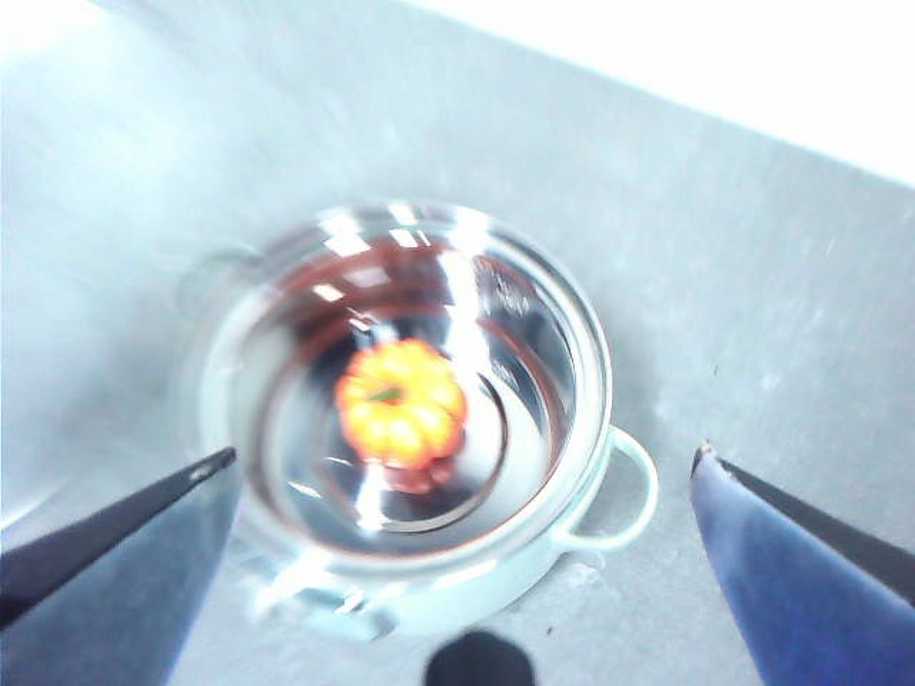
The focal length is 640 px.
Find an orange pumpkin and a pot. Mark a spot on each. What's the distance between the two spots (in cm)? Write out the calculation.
Orange pumpkin: pixel (402, 403), depth ~ 37.6 cm
Pot: pixel (376, 558), depth ~ 30.5 cm
Offset across the image ~ 6.6 cm
Depth offset = 37.6 - 30.5 = 7.1 cm
Straight-line distance = sqrt(offset across the image**2 + depth offset**2) = sqrt(6.6**2 + 7.1**2) = 9.7 cm
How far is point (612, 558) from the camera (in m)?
0.436
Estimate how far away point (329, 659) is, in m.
0.402
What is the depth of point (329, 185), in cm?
59.6
